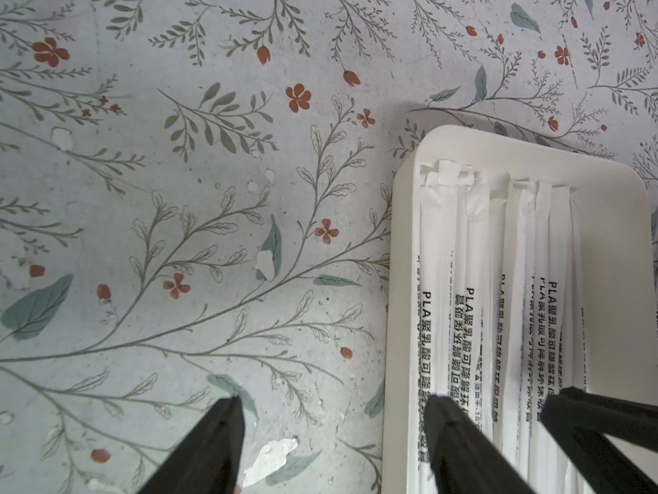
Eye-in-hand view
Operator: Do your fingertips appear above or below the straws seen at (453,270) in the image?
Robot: Below.
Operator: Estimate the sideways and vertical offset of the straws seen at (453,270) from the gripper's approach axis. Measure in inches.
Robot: 2.7 inches to the right / 1.0 inches down.
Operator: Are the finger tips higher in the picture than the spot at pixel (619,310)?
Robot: No.
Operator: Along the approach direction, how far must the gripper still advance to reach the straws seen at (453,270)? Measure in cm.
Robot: 11.1 centimetres.
